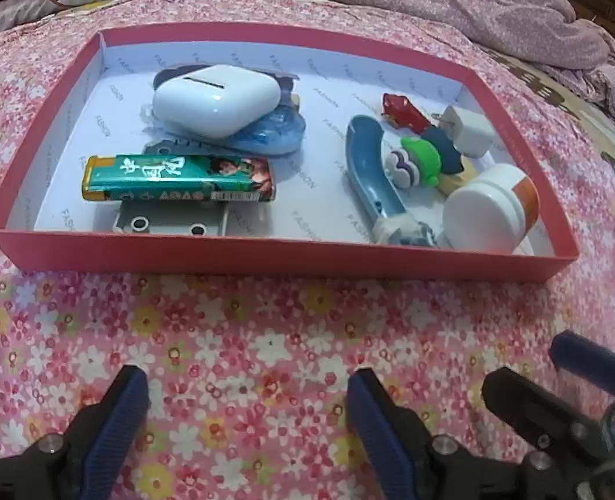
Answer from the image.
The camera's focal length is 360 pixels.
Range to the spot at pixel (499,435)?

~0.130 m

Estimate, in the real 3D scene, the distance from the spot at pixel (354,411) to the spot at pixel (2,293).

~0.152 m

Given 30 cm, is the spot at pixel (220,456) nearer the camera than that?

Yep

